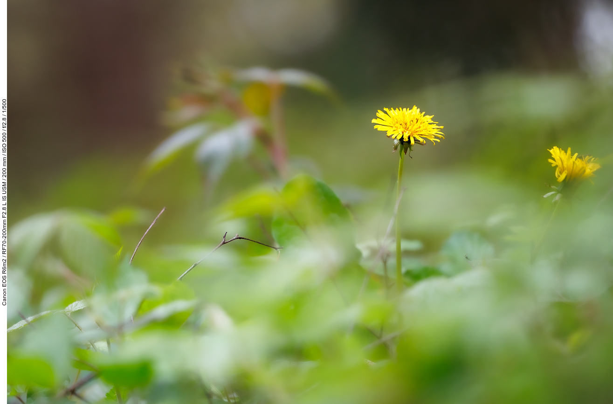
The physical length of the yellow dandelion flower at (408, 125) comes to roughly 37 mm.
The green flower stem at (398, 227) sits 225 mm from the camera.
